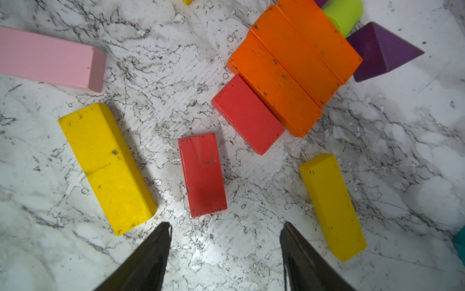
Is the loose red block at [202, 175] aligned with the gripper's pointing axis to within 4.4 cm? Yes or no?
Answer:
yes
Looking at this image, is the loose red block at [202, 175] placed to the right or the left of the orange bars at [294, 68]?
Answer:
left
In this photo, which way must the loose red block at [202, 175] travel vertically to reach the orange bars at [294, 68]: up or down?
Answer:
up
